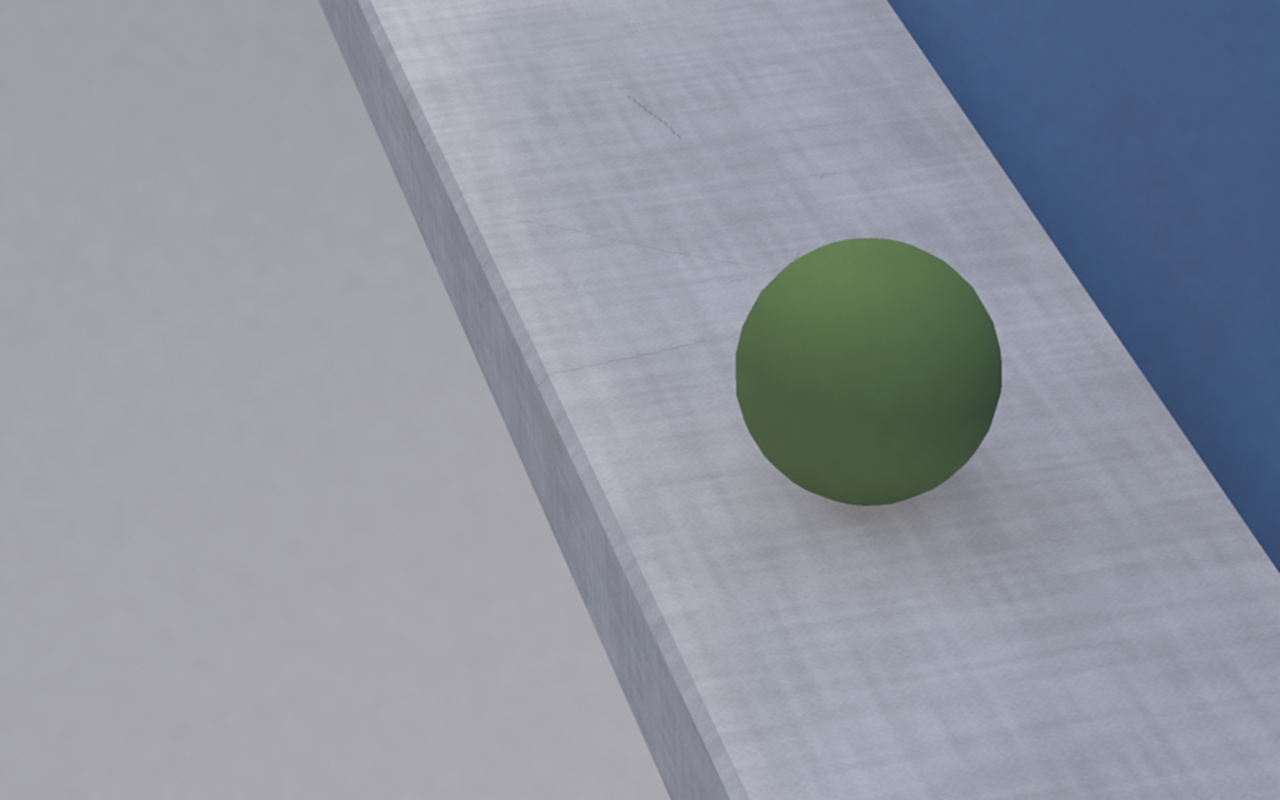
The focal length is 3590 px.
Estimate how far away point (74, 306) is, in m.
2.70
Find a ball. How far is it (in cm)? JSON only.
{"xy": [868, 371], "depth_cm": 55.4}
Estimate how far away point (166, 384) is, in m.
2.59
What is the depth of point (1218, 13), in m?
0.55
